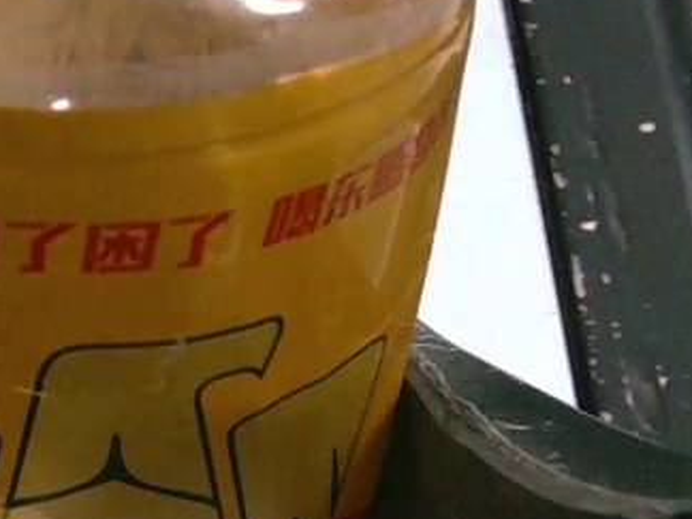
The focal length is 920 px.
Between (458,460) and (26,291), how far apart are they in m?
0.042

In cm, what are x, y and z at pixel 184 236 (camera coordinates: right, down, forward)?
(-1.1, -0.2, 6.1)

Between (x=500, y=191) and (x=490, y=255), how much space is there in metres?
0.023

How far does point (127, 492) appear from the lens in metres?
0.080

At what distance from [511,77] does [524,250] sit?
6.1cm

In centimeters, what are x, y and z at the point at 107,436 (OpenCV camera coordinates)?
(-1.9, 1.4, 7.4)

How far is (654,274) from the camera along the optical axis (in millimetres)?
332

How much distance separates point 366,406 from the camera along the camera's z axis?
9.3cm

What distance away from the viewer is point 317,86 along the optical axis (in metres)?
0.061

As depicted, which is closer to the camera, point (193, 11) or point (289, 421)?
point (193, 11)

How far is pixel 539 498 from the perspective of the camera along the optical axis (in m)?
0.068

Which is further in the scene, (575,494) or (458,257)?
(458,257)

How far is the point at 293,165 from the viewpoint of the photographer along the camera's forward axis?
0.062m

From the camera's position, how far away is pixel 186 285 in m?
0.064

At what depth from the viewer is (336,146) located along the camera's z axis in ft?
0.210

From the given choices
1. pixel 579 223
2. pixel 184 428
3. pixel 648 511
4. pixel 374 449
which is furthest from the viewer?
pixel 579 223

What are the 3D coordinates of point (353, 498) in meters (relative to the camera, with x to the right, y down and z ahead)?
(0.000, 0.025, 0.102)

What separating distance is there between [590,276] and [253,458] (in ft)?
0.871

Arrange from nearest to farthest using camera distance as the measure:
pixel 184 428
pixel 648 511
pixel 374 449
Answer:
pixel 648 511 → pixel 184 428 → pixel 374 449

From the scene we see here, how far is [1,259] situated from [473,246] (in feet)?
0.937

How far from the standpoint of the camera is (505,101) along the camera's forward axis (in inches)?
13.34

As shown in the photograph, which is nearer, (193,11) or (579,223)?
(193,11)

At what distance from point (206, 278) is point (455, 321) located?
0.276m
